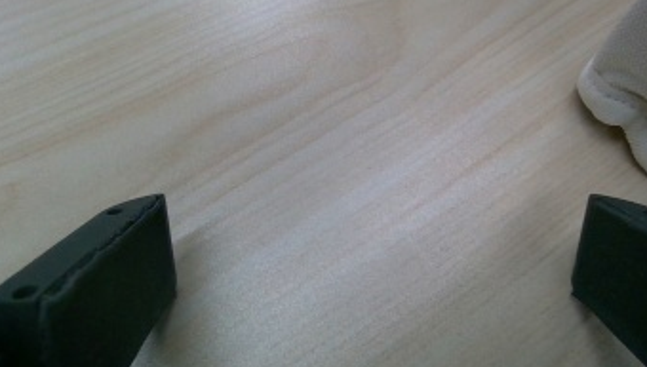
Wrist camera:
Q: Let me know the depth of the spot at pixel (179, 63).
A. 136 millimeters
B. 46 millimeters
C. 79 millimeters
A: A
Q: Can you measure the spot at pixel (337, 38) to the spot at pixel (179, 63)?
A. 33 millimeters
B. 53 millimeters
C. 86 millimeters
D. 139 millimeters
A: B
Q: Estimate the extra distance from the camera to the spot at pixel (90, 113) compared with the spot at pixel (313, 312).
A. 39 millimeters
B. 27 millimeters
C. 57 millimeters
A: B
Q: Where along the depth axis is the spot at pixel (337, 38), counting from the camera?
A. 140 millimeters
B. 255 millimeters
C. 42 millimeters
D. 77 millimeters
A: A
